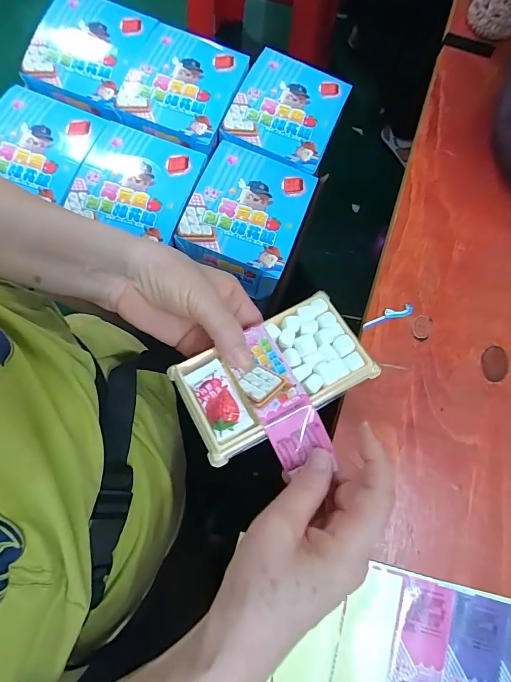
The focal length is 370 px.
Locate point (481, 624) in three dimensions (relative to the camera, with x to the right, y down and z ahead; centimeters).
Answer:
(16.9, 21.2, 28.0)

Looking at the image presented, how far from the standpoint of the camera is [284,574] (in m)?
0.195

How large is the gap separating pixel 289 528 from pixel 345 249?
62.7cm

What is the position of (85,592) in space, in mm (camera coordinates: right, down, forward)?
(-104, 154, 230)

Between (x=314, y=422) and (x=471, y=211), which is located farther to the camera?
(x=471, y=211)

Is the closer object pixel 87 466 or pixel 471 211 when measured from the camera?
pixel 87 466

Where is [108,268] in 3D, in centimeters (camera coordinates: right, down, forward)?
(-10.5, -5.2, 26.8)

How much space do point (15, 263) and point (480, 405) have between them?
0.381m

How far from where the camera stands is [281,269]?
47.5 centimetres

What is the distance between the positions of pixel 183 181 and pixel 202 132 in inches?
3.29

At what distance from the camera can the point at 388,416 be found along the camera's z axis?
0.308 metres

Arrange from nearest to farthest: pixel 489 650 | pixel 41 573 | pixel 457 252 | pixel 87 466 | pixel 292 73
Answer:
pixel 41 573 < pixel 87 466 < pixel 489 650 < pixel 457 252 < pixel 292 73

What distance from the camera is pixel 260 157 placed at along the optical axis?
517 mm

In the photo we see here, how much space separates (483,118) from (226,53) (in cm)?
37.5

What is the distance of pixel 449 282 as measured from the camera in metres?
0.338

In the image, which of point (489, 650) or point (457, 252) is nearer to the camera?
point (489, 650)

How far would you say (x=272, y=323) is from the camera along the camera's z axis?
28.2 centimetres

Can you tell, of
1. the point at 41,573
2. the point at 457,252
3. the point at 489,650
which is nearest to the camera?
the point at 41,573

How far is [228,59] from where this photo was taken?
1.770 ft

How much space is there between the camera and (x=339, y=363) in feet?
0.893

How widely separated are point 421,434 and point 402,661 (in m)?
0.162

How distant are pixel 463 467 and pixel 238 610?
212 mm

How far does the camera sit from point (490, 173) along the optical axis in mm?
356
